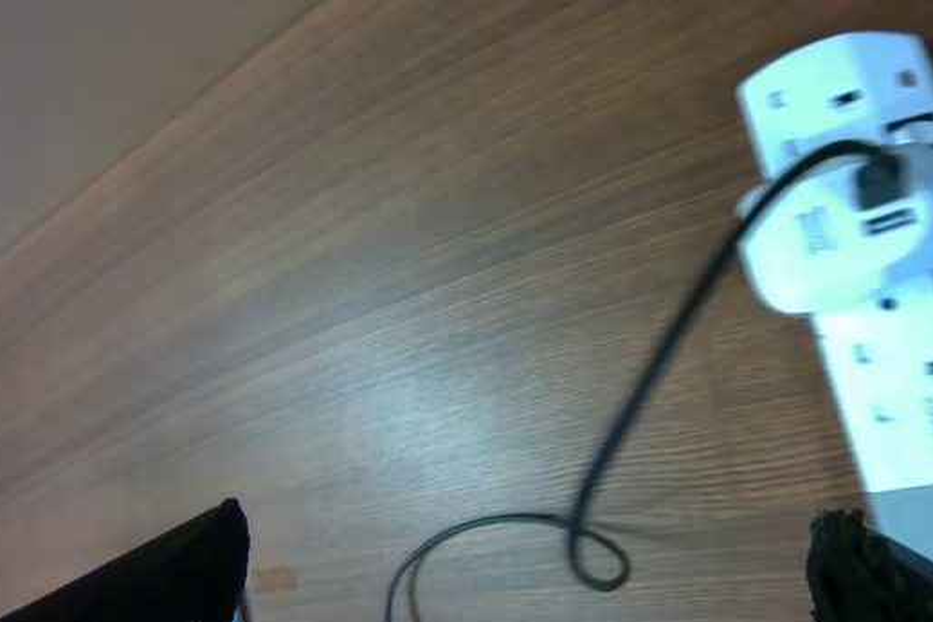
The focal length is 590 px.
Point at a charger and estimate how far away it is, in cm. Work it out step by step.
Position in the image: (865, 226)
Edge pixels: (828, 165), (880, 290)
Size in the image = sqrt((880 - 828)^2 + (290 - 165)^2) = 135 px
Actual size: about 4.6 cm
Depth = focal length * actual size / size in the image = 590 * 4.6 / 135 = 20.1 cm
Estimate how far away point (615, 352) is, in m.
0.294
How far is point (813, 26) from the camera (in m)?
0.263
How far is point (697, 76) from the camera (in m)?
0.286
